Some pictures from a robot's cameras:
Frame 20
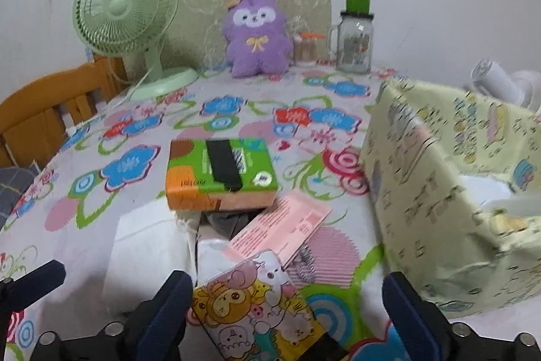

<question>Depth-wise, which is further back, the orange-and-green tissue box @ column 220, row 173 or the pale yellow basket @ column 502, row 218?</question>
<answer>The orange-and-green tissue box.</answer>
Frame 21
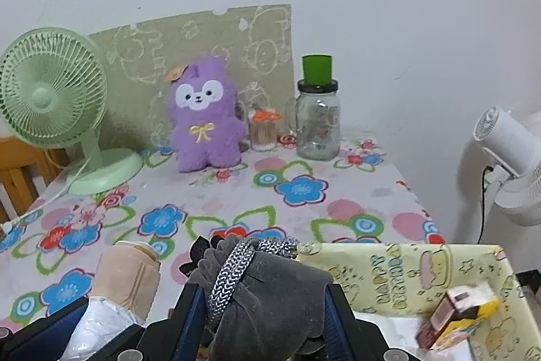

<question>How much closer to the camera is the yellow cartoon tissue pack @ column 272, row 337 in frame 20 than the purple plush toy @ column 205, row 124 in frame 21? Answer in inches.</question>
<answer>18.4 inches.</answer>
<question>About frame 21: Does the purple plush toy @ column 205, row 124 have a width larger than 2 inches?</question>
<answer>Yep.</answer>
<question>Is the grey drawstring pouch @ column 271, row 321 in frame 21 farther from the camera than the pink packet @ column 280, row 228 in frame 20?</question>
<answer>Nope.</answer>
